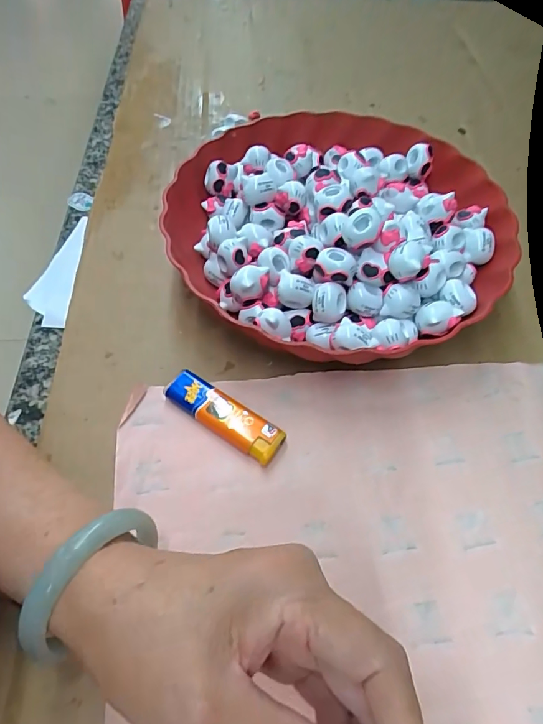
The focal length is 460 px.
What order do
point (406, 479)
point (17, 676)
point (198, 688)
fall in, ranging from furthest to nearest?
point (406, 479) > point (17, 676) > point (198, 688)

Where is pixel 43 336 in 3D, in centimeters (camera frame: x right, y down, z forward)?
(-16.2, -1.8, 32.7)

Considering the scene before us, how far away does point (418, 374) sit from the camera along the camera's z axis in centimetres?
30.7

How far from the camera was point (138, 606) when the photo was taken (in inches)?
6.22

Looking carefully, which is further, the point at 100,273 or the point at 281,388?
the point at 100,273

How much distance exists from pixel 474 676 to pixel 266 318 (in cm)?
21.2

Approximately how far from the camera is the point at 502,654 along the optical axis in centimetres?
22.2

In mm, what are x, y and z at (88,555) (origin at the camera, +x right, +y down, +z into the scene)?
(-72, 76, 180)

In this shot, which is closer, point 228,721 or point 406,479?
point 228,721

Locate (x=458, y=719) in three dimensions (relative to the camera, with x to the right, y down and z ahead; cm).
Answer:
(8.4, 16.2, 20.8)

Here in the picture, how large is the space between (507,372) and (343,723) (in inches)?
9.07

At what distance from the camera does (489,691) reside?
0.701 feet

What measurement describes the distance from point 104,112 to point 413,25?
1.057ft

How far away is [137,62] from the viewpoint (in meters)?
0.53

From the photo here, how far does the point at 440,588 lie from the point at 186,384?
0.595ft

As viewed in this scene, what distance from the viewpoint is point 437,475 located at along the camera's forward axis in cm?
27.1

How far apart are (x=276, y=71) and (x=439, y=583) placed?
55.4cm

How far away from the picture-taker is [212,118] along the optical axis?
463 millimetres

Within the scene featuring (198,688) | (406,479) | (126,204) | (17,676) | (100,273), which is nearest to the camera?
(198,688)

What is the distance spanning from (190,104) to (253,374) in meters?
0.34

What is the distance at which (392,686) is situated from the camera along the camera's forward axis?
142 mm

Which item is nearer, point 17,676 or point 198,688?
point 198,688

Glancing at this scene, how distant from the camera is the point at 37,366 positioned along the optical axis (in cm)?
31.5
